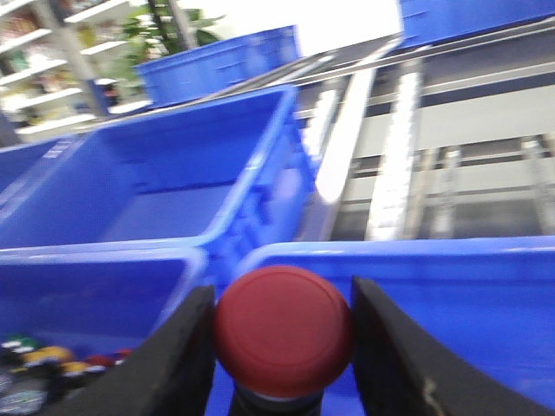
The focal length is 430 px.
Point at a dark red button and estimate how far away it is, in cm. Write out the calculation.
Pixel: (284, 325)
Edge pixels: (215, 332), (351, 332)
Size in pixels = 351 - 215 = 136 px
Real size ≈ 3.1 cm
Distance from the camera = focal length × real size / size in pixels = 430 × 3.1 / 136 = 9.8 cm
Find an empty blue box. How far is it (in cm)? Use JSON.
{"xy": [434, 250], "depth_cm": 31.9}
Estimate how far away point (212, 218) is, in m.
0.730
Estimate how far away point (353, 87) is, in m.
0.914
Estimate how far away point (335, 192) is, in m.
0.656
